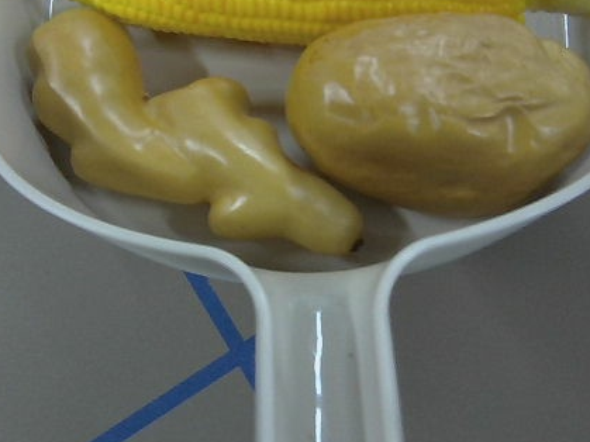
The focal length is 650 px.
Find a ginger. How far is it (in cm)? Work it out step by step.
Position in the image: (185, 145)
Opposite edges: (33, 67), (361, 231)
Apparent size = sqrt((361 - 33)^2 + (231 - 67)^2) = 367 px
Real size: about 11.1 cm
Depth = focal length * real size / apparent size = 650 * 11.1 / 367 = 19.7 cm
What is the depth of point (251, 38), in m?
0.203
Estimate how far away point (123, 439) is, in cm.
37.5
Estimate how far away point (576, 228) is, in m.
0.373
